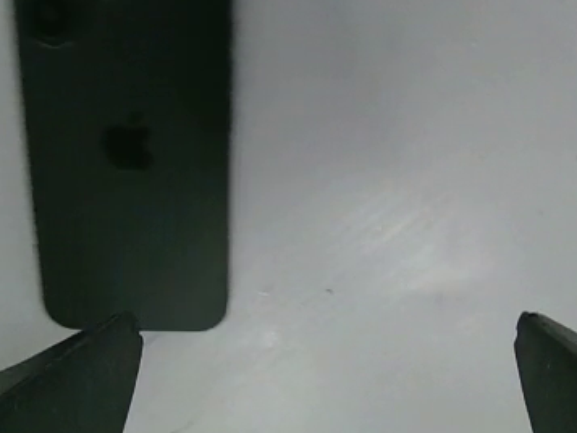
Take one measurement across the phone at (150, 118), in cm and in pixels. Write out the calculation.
True size ≈ 7.0 cm
Opposite edges: (25, 118), (230, 118)
Apparent size = 230 − 25 = 205 px
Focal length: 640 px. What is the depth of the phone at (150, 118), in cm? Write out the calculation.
Depth = focal length × true size ÷ apparent size = 640 × 7.0 ÷ 205 = 21.9 cm
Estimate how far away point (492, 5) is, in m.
0.22
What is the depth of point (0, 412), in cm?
8.8
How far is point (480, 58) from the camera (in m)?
0.23
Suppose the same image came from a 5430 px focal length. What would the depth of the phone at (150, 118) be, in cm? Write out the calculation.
Depth = focal length × true size ÷ apparent size = 5430 × 7.0 ÷ 205 = 185.4 cm
